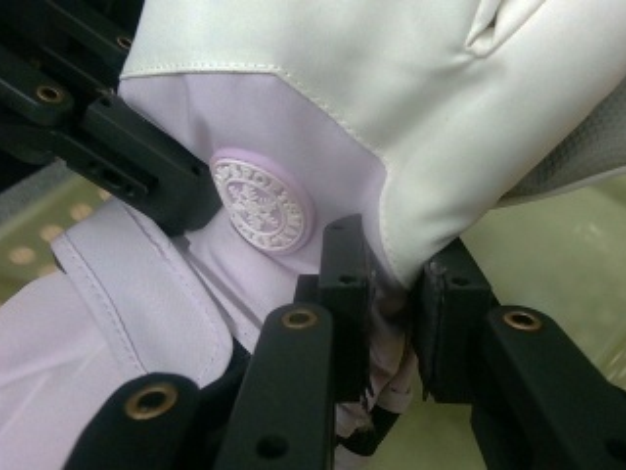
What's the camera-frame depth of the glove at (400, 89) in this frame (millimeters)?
Around 77 millimeters

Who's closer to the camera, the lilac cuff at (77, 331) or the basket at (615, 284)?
The lilac cuff

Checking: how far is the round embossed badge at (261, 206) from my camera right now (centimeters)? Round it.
Around 10 centimeters

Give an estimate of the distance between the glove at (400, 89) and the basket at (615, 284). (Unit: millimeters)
Around 179 millimeters

